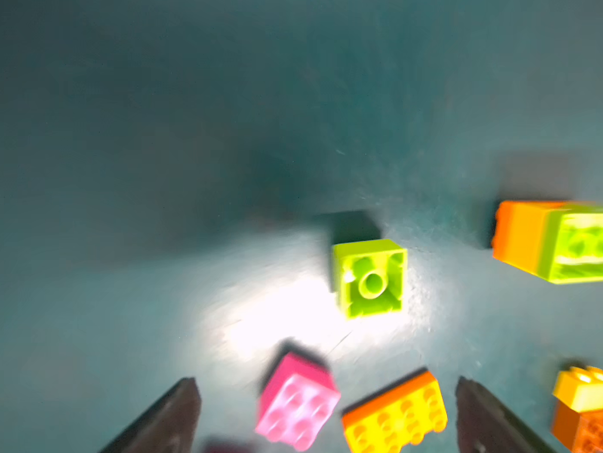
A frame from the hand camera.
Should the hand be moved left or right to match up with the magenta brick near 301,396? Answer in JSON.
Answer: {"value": "left"}
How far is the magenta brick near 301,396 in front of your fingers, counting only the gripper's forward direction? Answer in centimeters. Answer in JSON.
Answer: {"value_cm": 3.7}
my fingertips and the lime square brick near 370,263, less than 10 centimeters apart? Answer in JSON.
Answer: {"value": true}
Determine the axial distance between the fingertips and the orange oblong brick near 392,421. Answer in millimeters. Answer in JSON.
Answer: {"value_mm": 47}
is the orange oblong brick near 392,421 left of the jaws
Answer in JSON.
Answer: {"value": false}
